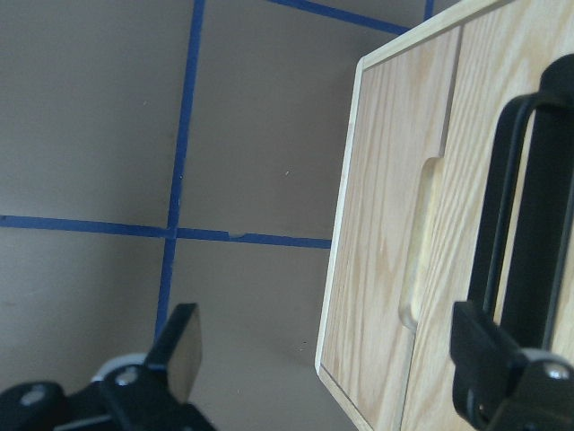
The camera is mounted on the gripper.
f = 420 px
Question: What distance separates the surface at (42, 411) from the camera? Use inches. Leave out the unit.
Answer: 3.5

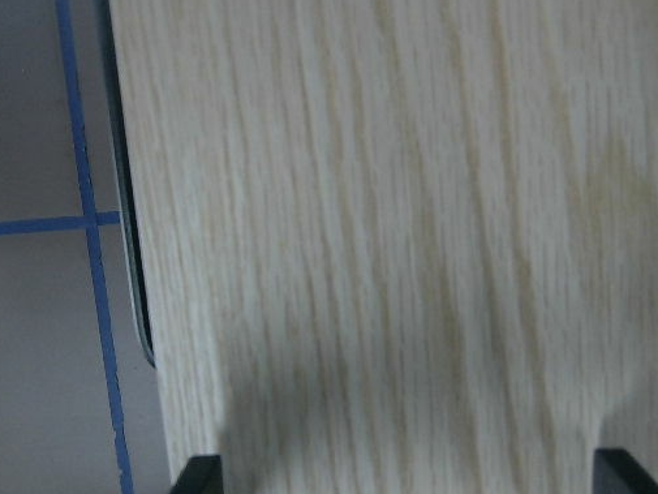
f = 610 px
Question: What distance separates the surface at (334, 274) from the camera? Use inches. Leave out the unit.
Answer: 6.0

